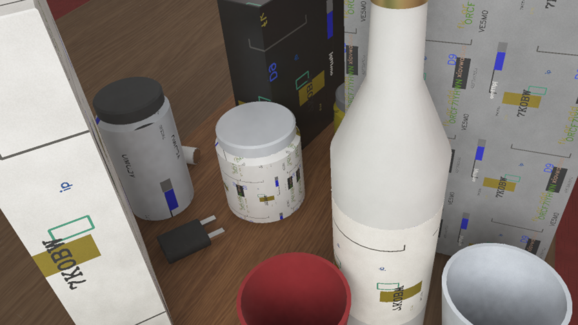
<question>Please tell me the depth of the plug located at (x=188, y=239) as seen from the camera. Answer in mm.</question>
<answer>Approximately 496 mm.</answer>
<question>How far apart are the plug located at (x=188, y=239) and the jar located at (x=260, y=161) in real space, point to point? Answer in mm.</question>
<answer>Approximately 113 mm.</answer>
<question>Depth of the jar located at (x=260, y=161) from the viewer? Answer in mm.</question>
<answer>Approximately 468 mm.</answer>
<question>At what distance from the camera does the spot at (x=262, y=115) appear? Answer in mm.</question>
<answer>Approximately 497 mm.</answer>
<question>What is the direct line distance between the spot at (x=474, y=289) and the spot at (x=269, y=61)? Answer in mm.</question>
<answer>Approximately 286 mm.</answer>
<question>What's the camera depth reading for the spot at (x=269, y=61)? Answer in mm.</question>
<answer>Approximately 499 mm.</answer>
